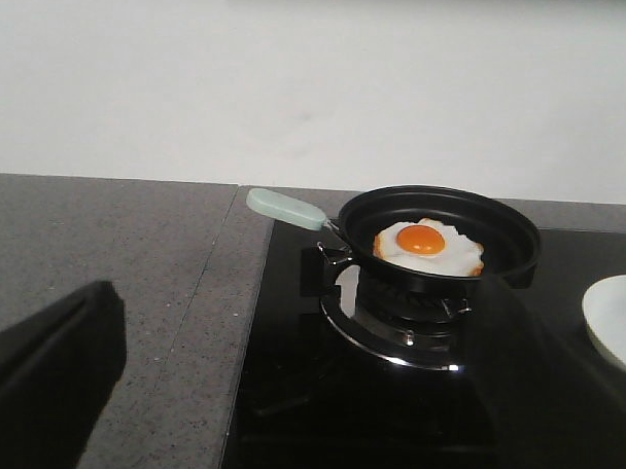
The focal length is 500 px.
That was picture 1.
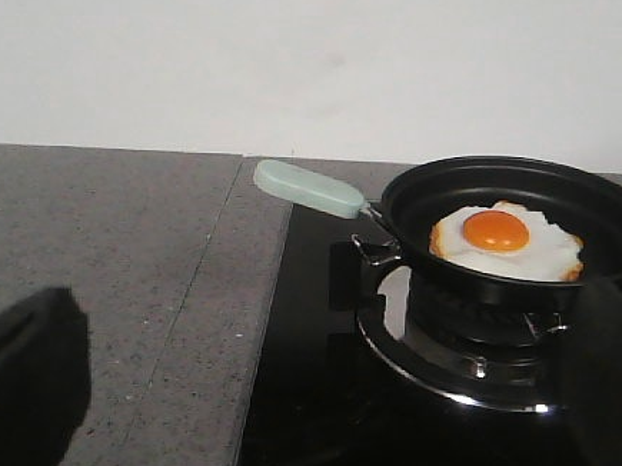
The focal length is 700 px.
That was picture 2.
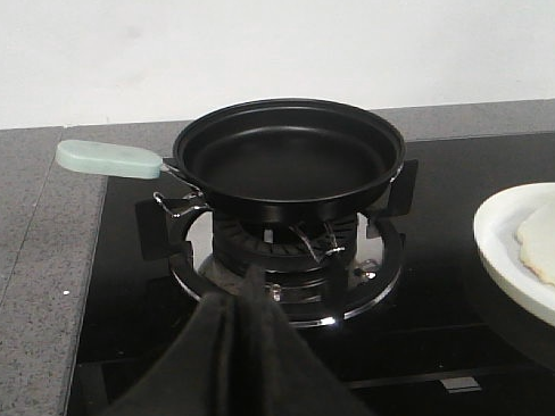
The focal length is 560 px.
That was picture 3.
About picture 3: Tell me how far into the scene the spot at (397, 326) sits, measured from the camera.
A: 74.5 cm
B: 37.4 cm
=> B
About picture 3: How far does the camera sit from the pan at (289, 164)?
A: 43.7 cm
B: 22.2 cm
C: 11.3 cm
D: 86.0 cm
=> A
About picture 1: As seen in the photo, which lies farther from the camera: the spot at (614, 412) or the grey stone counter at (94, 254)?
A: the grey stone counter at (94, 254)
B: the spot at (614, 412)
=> A
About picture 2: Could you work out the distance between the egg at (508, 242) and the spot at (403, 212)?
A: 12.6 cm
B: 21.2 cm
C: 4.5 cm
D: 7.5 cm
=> D
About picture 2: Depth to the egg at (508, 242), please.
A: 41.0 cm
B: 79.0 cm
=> A
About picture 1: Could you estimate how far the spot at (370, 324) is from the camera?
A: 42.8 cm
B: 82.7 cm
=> A
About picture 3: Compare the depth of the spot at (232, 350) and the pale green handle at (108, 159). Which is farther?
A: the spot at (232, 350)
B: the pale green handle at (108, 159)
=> B
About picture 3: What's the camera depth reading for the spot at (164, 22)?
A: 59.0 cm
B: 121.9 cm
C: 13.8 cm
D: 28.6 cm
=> A
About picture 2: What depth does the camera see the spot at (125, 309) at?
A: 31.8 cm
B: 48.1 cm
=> B
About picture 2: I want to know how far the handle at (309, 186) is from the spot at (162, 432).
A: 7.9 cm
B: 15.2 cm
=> B
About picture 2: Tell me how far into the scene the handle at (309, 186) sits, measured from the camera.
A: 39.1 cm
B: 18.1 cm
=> A
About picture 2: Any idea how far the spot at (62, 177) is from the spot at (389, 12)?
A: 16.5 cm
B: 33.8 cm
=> B
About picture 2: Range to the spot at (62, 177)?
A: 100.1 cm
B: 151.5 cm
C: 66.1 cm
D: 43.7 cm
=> C
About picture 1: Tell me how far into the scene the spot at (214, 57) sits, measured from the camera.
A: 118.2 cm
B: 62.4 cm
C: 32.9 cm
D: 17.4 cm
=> B
